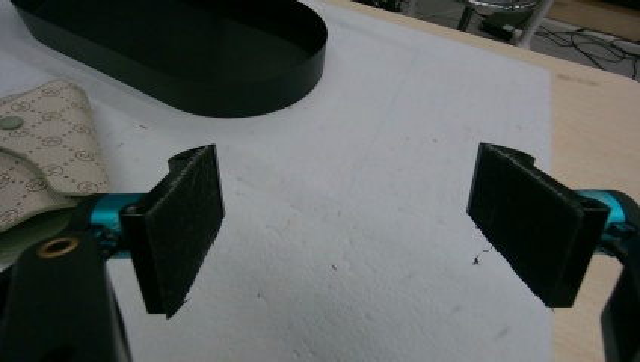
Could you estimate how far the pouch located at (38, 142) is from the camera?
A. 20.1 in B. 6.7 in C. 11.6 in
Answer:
B.
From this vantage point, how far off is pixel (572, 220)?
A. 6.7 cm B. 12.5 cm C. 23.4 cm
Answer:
A.
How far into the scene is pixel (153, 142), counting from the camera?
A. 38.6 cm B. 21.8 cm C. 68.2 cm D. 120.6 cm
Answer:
B.
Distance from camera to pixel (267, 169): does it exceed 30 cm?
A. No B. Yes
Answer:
A.
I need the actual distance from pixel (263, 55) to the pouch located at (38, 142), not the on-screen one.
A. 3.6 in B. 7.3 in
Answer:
B.
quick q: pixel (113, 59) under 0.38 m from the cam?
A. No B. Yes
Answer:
B.
